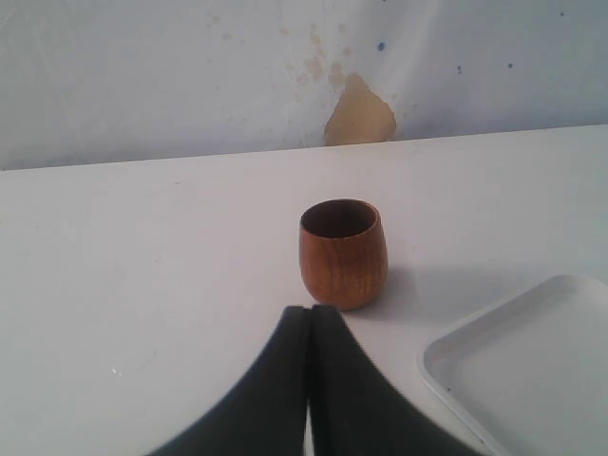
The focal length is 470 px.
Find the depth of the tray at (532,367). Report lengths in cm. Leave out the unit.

32.2

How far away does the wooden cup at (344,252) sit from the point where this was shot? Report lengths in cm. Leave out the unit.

35.9

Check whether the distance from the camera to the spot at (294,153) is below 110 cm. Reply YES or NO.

YES

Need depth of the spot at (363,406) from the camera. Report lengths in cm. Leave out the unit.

7.3

